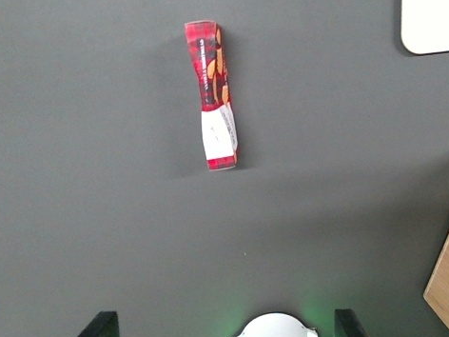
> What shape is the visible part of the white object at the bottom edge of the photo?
Rounded, like a dome
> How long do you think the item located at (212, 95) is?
0.223 m
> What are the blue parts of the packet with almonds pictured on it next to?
The packet is red, not blue.
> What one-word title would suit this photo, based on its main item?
Snack
